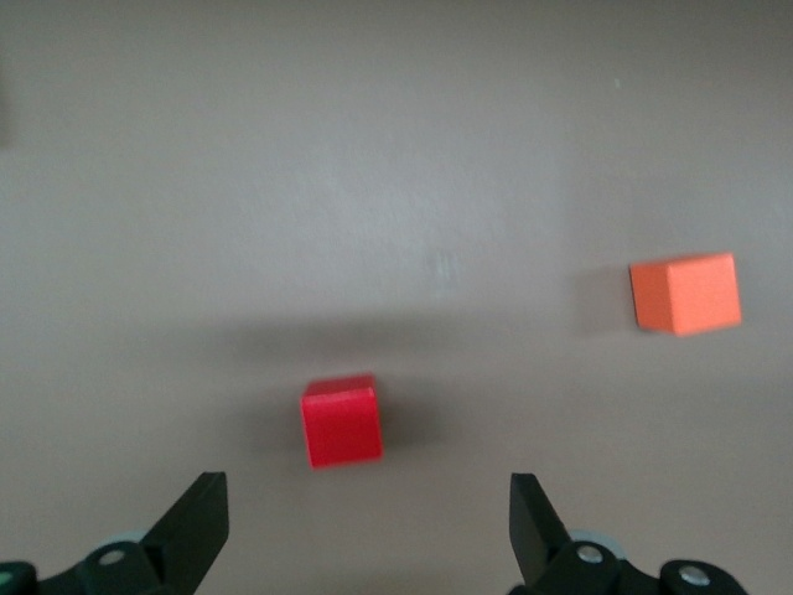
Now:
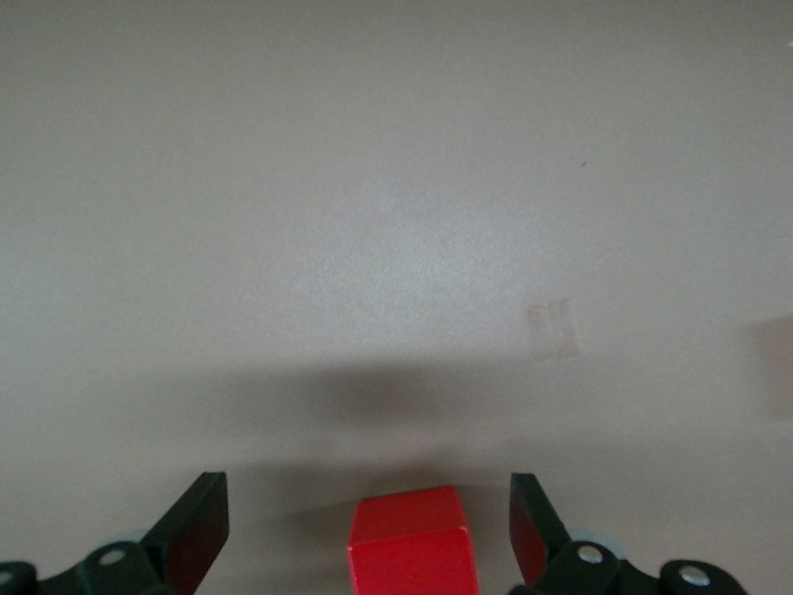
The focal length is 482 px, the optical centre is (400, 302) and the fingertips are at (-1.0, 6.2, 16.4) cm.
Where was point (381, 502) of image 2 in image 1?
[323, 383]
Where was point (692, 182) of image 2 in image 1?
[541, 174]
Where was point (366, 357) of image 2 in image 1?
[315, 287]
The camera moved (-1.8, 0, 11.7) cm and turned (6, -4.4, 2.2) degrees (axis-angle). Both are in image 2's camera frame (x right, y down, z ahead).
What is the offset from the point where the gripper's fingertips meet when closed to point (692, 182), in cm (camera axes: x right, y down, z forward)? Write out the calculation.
Same point in image 1: (541, 174)
Lens distortion: small
Corrected for the turn = (541, 174) rotated by (-6, 4.4, -2.2) degrees = (574, 218)
Shift in x = 574 - 692 = -118 px
Pixels from centre = 574 - 400 = 174 px
Depth = (focal length * move right - pixels from centre * move ahead) / shift = (482 * (-1.8) - 174 * 11.7) / (-118) = (-867.6 - 2035.8) / (-118) = -2903.4 / (-118) = 24.6 cm
Right of the camera = (x - centre x) * depth / focal length = (692 - 400) * 24.6 / 482 = 14.9 cm
Down from the camera = (y - centre y) * depth / focal length = (182 - 302) * 24.6 / 482 = -6.1 cm
From the fingertips = (right, down, depth) - fingertips = (14.9, -6.1, 24.6) - (-1.0, 6.2, 16.4) = (15.9, -12.3, 8.2) cm
Would closing now pinch that exact spot? no
